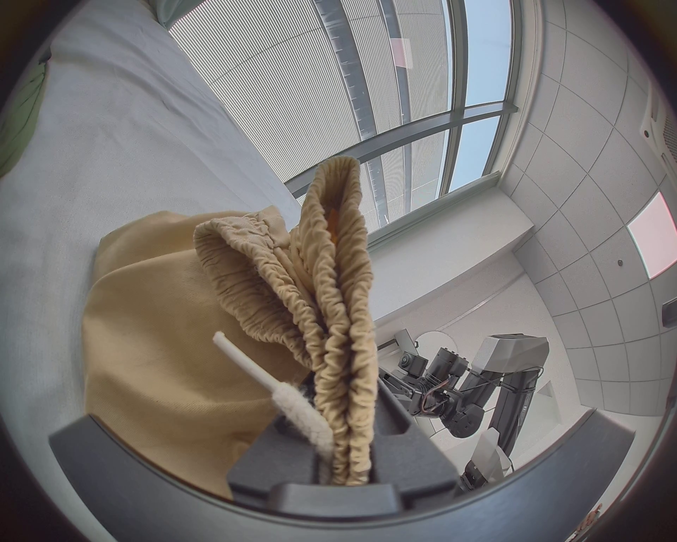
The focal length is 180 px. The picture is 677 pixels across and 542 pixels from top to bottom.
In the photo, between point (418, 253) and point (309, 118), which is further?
point (418, 253)

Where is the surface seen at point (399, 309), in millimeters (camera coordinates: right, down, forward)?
(672, 422, 1933)

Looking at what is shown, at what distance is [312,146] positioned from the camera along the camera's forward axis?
1.133 metres

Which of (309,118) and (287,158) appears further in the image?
(287,158)

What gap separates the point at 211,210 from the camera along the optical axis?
0.917 feet

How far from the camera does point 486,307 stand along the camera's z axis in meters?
2.178

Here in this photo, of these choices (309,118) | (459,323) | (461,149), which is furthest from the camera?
(459,323)

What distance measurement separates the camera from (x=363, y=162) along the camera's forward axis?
1.214m

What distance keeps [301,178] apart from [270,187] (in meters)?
0.627

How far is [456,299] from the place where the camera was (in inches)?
91.56

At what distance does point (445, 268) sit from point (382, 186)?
1117mm

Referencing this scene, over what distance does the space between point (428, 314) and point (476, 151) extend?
85.65 inches

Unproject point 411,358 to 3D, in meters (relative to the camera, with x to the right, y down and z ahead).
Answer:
(0.111, 0.132, 0.249)

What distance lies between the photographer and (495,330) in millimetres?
2066

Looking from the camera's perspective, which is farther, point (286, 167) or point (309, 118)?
point (286, 167)

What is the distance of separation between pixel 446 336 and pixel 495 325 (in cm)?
80.5

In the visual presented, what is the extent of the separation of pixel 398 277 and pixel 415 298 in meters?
0.293

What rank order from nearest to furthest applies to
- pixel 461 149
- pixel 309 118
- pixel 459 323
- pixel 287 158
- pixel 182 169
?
pixel 182 169, pixel 309 118, pixel 287 158, pixel 461 149, pixel 459 323

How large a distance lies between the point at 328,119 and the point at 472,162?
1.855 m

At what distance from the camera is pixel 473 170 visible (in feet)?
5.977

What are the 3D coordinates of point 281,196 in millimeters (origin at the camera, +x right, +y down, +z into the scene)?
(-293, -389, 888)

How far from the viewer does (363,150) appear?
121.0cm

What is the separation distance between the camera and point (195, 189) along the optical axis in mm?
253
